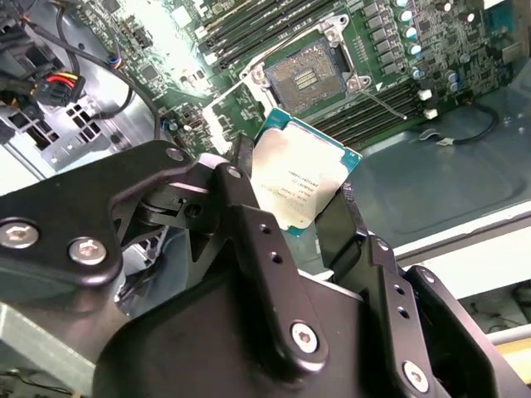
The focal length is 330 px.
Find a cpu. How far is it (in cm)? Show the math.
Position in the image: (303, 177)
Edge pixels: (252, 151), (332, 198)
Apparent size = √((332 − 252)² + (198 − 151)²) = 93 px
Physical size ≈ 4.3 cm
Depth = focal length × physical size / apparent size = 330 × 4.3 / 93 = 15.3 cm
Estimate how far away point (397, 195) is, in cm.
26.3
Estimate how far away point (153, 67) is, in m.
0.294
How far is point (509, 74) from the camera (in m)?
0.285
